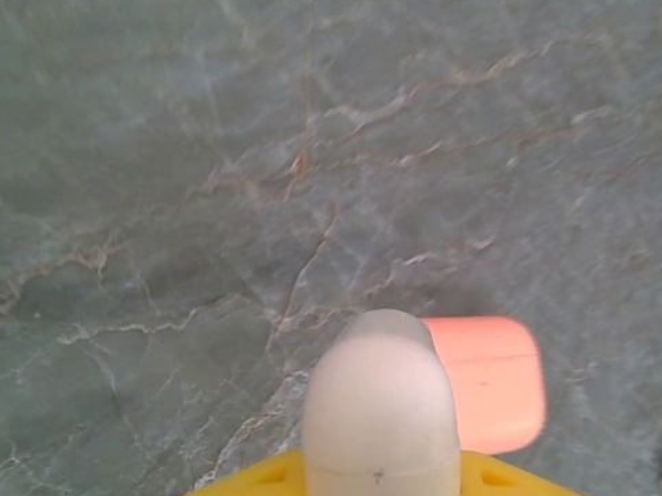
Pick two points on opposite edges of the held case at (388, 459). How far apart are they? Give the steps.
Actual size ≈ 2.0 cm
Opposite edges: (305, 459), (461, 459)
Size in pixels = 461 - 305 = 156 px
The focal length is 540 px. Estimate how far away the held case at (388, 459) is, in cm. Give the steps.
Depth = focal length × actual size / size in pixels = 540 × 2.0 / 156 = 6.9 cm
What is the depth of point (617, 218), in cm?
25.0
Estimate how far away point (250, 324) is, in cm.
16.0
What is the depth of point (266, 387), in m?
0.158
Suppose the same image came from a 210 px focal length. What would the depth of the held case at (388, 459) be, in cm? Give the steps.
Depth = focal length × actual size / size in pixels = 210 × 2.0 / 156 = 2.7 cm
